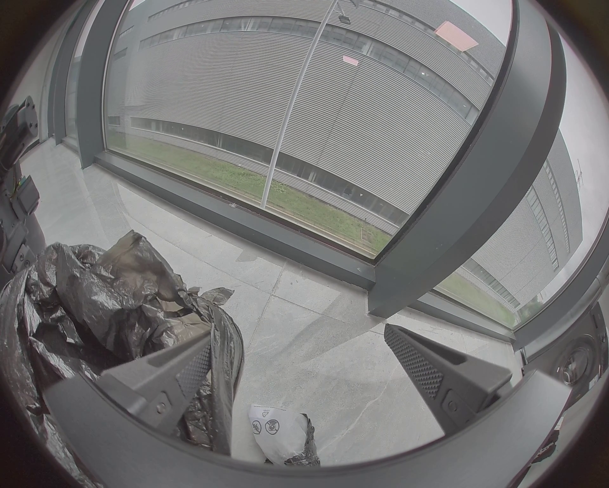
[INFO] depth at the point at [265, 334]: 0.29 metres
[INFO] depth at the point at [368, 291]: 0.45 metres
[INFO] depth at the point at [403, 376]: 0.30 metres
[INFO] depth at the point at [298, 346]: 0.30 metres
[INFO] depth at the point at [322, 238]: 0.48 metres
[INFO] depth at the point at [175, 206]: 0.43 metres
